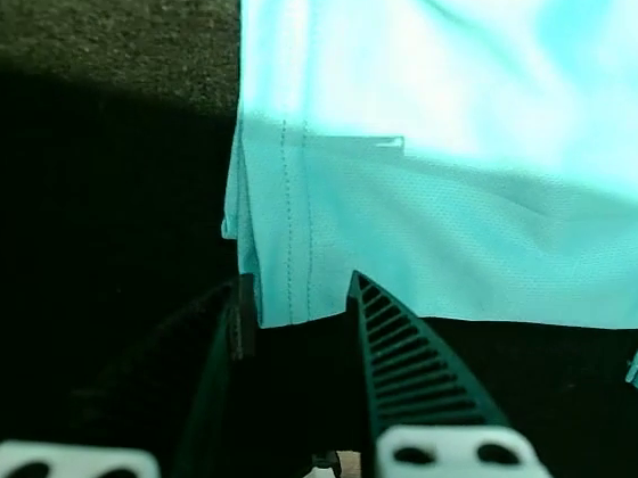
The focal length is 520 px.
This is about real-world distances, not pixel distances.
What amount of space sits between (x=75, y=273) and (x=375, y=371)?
12.1 centimetres

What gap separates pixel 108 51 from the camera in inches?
5.47

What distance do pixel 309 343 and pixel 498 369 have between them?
0.08 metres

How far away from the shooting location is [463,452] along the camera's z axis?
0.08 metres

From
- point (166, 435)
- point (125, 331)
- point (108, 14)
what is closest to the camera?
point (166, 435)

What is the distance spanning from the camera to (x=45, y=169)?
154 mm

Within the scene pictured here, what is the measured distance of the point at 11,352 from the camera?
189mm

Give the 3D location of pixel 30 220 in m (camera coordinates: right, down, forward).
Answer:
(-0.092, -0.006, 0.162)

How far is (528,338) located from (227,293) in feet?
0.44

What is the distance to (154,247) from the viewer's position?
0.17 m

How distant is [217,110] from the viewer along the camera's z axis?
0.490ft

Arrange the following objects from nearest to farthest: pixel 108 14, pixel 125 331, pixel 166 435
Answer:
1. pixel 166 435
2. pixel 108 14
3. pixel 125 331

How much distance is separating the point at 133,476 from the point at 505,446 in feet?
0.17

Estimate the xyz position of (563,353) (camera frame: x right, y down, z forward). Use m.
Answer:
(0.096, 0.045, 0.211)

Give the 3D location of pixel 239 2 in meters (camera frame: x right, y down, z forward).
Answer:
(-0.021, -0.063, 0.135)

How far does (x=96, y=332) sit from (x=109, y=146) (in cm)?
7.4

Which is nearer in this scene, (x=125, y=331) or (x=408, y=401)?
(x=408, y=401)

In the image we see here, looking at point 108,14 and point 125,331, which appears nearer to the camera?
point 108,14

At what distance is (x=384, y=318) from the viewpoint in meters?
0.12

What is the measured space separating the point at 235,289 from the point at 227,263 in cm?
5.0

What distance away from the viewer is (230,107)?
14.9 centimetres

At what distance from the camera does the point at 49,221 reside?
0.535 ft
